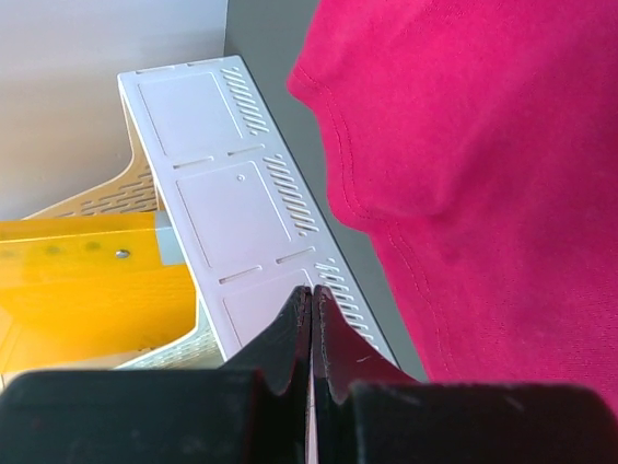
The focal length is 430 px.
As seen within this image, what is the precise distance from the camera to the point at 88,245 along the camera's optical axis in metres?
0.256

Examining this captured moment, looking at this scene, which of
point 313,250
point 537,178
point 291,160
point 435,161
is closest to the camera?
point 537,178

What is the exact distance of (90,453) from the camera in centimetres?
3.0

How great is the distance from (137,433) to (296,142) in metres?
0.259

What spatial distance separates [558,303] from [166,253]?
0.733 ft

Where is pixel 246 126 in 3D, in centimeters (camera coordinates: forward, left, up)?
(29.5, 4.3, 7.2)

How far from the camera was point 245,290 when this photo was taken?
244 mm

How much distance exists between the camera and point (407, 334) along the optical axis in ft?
0.742

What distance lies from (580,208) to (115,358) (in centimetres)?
43.7

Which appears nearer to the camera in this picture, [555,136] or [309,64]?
[555,136]

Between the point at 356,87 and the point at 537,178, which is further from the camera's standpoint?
the point at 356,87

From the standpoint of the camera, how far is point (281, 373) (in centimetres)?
7.4

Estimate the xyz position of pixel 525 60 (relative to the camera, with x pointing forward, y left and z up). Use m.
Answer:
(0.120, -0.061, 0.048)

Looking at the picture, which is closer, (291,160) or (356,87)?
(356,87)

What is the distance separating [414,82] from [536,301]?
0.091 meters

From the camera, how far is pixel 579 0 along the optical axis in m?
0.104

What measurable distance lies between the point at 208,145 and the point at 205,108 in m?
0.030

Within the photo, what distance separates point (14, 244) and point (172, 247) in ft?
0.284

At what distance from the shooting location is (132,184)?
39.8 cm

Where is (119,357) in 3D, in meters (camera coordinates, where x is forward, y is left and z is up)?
(0.432, 0.193, -0.128)

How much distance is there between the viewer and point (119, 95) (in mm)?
348

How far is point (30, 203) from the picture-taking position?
40.8 centimetres

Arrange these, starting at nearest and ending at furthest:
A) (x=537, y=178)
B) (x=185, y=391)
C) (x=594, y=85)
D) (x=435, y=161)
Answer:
(x=185, y=391)
(x=594, y=85)
(x=537, y=178)
(x=435, y=161)
